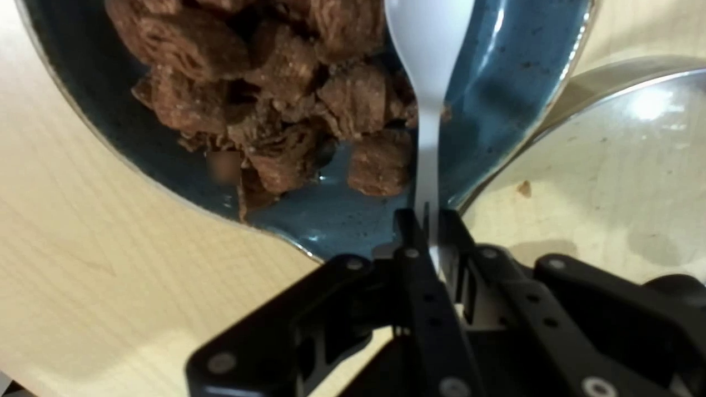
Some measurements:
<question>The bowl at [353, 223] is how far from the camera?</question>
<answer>17.9 cm</answer>
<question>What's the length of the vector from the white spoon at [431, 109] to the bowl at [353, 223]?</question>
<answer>5.8 cm</answer>
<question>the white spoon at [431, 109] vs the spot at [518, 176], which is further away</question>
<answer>the spot at [518, 176]</answer>
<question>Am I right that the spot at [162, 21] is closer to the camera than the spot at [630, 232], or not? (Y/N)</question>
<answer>Y</answer>
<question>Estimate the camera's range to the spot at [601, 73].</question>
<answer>18.3 cm</answer>
